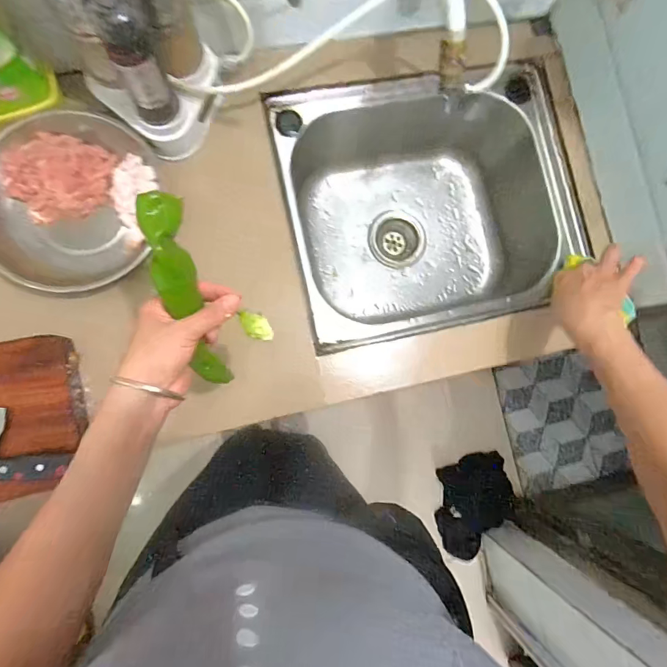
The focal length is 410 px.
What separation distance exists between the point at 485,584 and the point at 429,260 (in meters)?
1.131

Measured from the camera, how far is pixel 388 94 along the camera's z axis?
61.9cm

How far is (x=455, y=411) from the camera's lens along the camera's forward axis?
1382 millimetres

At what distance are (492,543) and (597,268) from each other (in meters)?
1.130

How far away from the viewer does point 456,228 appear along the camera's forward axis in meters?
0.780

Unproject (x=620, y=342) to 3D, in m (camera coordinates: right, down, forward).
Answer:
(0.290, 0.010, 0.418)

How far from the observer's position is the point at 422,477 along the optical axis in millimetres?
1398

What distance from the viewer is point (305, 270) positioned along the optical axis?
0.581 meters

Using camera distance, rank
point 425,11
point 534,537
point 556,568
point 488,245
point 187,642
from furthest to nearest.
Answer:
point 534,537 > point 556,568 > point 488,245 > point 425,11 > point 187,642

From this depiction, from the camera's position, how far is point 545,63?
60.9cm

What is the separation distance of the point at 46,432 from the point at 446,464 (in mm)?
1201

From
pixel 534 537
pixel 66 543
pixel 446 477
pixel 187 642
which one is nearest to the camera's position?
pixel 187 642

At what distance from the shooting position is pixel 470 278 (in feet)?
2.527

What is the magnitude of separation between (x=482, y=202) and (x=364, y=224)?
0.220 m

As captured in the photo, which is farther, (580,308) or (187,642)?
(580,308)

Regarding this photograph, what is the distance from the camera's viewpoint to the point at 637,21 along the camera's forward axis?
49.7 cm

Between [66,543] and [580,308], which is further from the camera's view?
[580,308]

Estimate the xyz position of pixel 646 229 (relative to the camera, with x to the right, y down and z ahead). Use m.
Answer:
(0.412, -0.136, 0.545)

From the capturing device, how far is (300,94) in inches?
23.44

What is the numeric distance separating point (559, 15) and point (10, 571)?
0.881 m

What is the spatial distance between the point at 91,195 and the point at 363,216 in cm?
44.3

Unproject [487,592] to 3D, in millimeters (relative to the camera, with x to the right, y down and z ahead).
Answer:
(490, 825, 1322)

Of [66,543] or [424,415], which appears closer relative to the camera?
[66,543]
